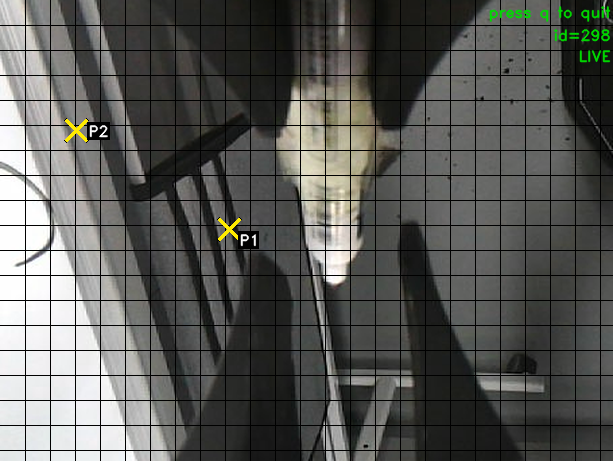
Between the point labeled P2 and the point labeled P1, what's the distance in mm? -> 228mm
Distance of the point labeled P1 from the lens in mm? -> 569mm
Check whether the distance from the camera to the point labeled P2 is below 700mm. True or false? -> true
